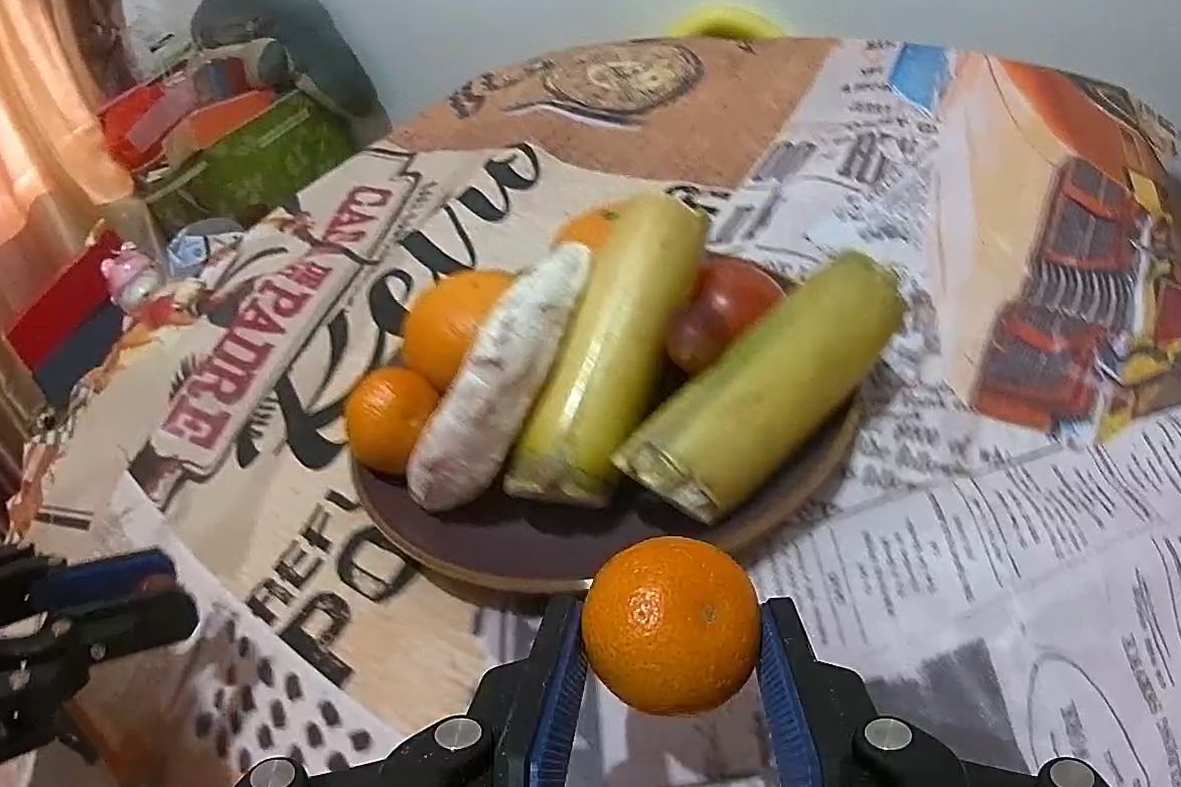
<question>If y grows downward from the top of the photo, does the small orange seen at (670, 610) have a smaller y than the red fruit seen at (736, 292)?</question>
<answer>No</answer>
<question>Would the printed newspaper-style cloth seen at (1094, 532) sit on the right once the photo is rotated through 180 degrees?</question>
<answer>No</answer>
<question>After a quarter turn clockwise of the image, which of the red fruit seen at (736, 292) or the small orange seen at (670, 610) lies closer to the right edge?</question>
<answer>The red fruit</answer>
